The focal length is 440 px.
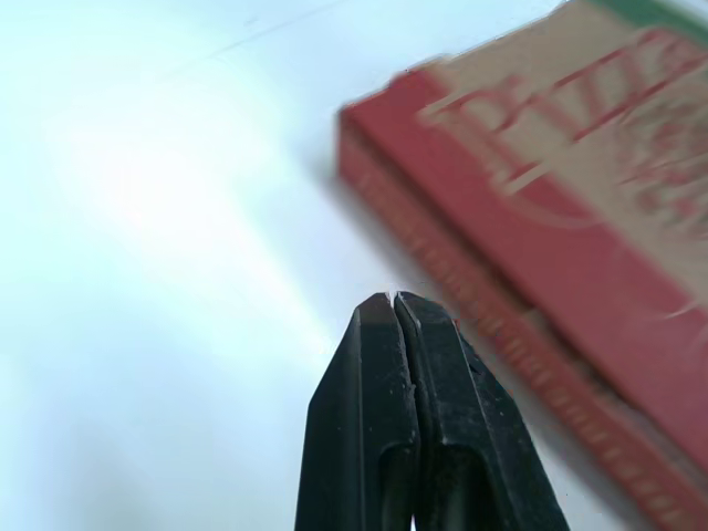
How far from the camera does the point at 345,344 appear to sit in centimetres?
7.7

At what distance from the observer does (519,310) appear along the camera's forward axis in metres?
0.155

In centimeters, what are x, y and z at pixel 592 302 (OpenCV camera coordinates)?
(8.0, 1.2, 14.6)

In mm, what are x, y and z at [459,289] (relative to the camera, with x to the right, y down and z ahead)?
(44, 10, 183)

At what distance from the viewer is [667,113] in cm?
20.0

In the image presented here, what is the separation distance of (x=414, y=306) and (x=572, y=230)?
10.8 centimetres

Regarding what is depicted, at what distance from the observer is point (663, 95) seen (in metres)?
0.206

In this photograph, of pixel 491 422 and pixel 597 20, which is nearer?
pixel 491 422

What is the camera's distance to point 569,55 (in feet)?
0.710

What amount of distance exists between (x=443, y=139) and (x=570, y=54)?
0.312 feet

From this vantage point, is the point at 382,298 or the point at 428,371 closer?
the point at 428,371

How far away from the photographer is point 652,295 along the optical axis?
148mm

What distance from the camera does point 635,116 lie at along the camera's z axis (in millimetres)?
198

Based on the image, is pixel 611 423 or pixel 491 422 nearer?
pixel 491 422

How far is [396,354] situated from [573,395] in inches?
4.46

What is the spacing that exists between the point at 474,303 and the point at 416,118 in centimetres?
8.3

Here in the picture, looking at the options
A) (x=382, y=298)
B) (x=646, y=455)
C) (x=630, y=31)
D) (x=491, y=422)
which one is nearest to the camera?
(x=491, y=422)

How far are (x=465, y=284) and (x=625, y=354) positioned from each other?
60 mm

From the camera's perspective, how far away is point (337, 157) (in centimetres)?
21.7

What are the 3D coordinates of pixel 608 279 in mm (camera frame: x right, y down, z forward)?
(88, 5, 151)

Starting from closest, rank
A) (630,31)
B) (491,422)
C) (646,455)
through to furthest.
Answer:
(491,422), (646,455), (630,31)

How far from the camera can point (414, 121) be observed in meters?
0.188
